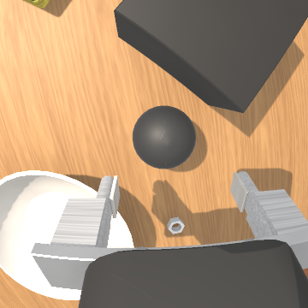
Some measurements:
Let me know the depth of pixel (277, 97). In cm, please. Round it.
18 cm.

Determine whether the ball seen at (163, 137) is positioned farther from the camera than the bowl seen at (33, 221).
Nope.

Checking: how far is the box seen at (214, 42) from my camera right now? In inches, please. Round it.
4 in.

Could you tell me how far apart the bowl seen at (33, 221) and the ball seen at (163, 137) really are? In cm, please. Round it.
14 cm.

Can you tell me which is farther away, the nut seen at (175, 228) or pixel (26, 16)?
The nut seen at (175, 228).

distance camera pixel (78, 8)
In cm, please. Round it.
14 cm.

